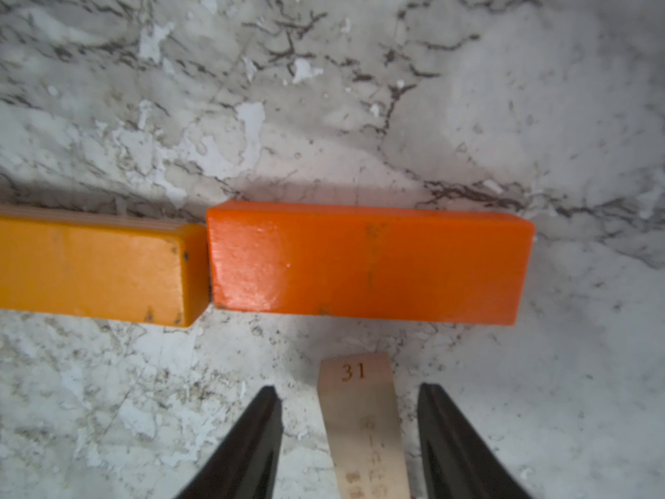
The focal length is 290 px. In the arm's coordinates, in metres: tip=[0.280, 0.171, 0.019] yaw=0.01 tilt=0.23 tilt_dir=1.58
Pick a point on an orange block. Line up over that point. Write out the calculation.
Orange block: at (313, 259)
Going straight down, the gripper lands at: (345, 405)
Offset right in the picture ≈ -0.009 m
Offset up in the picture ≈ 0.047 m
Picture right, in the arm's axes = (cos(yaw), sin(yaw)) = (cos(0.01), sin(0.01)) = (1.000, 0.010)
Picture up, in the arm's axes = (-sin(yaw), cos(yaw)) = (-0.010, 1.000)
Move = offset right × picture right + offset up × picture up = -0.009 × (1.000, 0.010) + 0.047 × (-0.010, 1.000) = (-0.009, 0.047) m
Target = tip + move = (0.280, 0.171) + (-0.009, 0.047) = (0.271, 0.218) m
Distance to move = √((-0.009)² + 0.047²) = 0.048 m
Lined up to begin with (within 0.02 m)? 0.048 ≥ 0.02, so no
